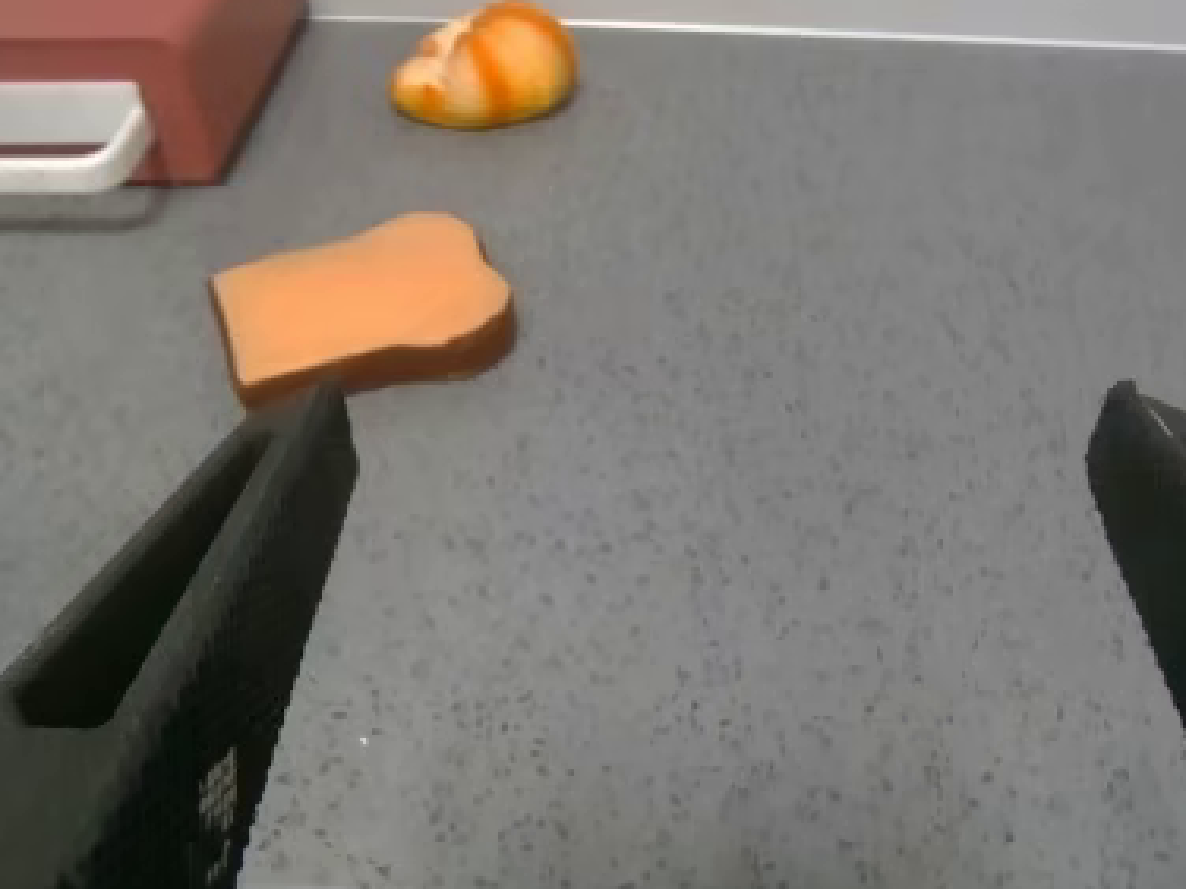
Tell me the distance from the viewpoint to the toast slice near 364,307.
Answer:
42.3 centimeters.
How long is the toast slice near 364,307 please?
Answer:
11.7 centimeters.
